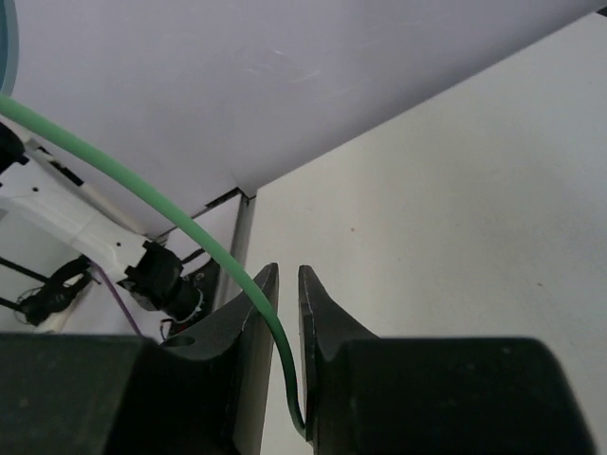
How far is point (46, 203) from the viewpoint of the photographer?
46.4 cm

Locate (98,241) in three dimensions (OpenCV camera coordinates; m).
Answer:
(-0.277, 0.011, 0.497)

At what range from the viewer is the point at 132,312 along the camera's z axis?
2.522 ft

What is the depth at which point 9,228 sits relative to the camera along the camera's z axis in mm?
2355

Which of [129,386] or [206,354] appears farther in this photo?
[206,354]

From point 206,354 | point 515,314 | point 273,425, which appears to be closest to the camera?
point 206,354

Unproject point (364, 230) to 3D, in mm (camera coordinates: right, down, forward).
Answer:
(89, -3, 543)

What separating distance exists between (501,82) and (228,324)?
66.2 centimetres

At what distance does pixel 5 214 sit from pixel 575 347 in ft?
9.84

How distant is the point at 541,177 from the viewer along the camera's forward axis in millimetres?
434

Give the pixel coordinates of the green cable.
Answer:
(285, 351)

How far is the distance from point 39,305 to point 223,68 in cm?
71.9

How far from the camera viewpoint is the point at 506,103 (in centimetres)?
55.1

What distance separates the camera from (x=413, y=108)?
0.69 metres

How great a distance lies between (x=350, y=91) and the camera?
0.70 m

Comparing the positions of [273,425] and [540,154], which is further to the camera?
[540,154]

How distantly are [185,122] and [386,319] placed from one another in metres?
0.56

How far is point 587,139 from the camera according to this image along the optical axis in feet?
1.42
